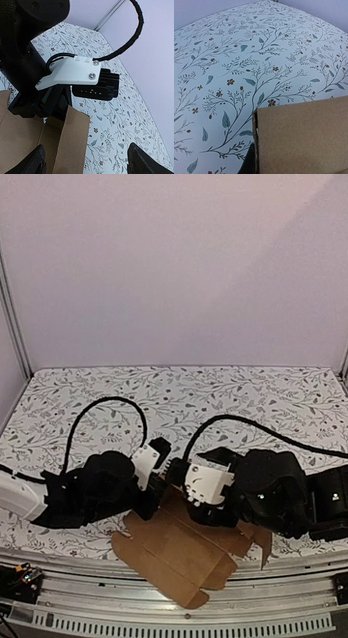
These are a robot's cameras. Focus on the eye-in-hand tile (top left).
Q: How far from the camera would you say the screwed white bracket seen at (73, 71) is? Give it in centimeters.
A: ~13.5 cm
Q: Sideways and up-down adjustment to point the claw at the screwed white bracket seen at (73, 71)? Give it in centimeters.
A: Left by 1.3 cm, up by 4.6 cm
